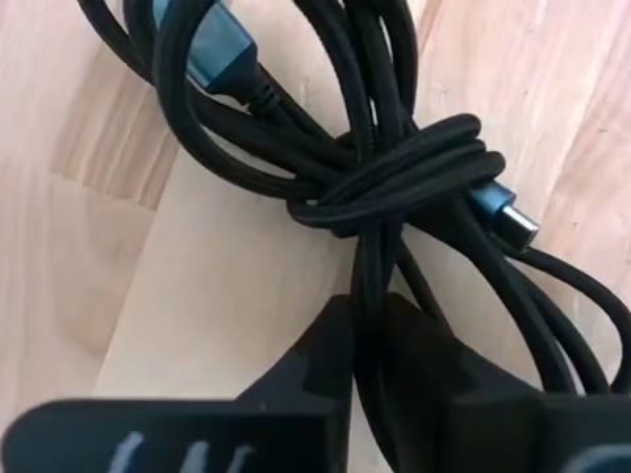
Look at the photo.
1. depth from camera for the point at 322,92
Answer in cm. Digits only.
10
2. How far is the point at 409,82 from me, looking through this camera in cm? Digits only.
9
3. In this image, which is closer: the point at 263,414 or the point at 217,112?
point at 263,414
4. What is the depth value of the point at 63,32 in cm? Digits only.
9
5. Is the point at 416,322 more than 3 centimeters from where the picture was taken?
Yes
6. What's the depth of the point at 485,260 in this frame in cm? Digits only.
9
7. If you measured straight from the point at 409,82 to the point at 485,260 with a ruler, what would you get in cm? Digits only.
4
